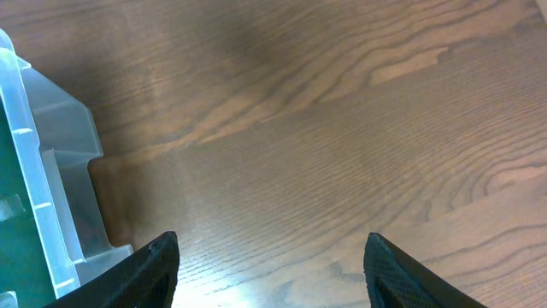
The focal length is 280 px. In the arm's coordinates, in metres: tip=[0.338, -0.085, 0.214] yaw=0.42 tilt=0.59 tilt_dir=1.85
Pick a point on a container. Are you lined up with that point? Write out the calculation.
Container: pixel (34, 188)
Going straight down, the gripper lands at: (253, 213)
Offset right in the image ≈ -0.147 m
Offset up in the image ≈ 0.024 m
Image right, in the arm's axes = (cos(yaw), sin(yaw)) = (cos(0.42), sin(0.42)) = (0.913, 0.408)
Image up, in the arm's axes = (-sin(yaw), cos(yaw)) = (-0.408, 0.913)
Move = offset right × image right + offset up × image up = -0.147 × (0.913, 0.408) + 0.024 × (-0.408, 0.913) = (-0.144, -0.038) m
New position = tip + move = (0.338, -0.085) + (-0.144, -0.038) = (0.194, -0.123) m
Length of the move = √((-0.144)² + (-0.038)²) = 0.149 m
Lined up (within 0.02 m)? 0.149 ≥ 0.02, so no
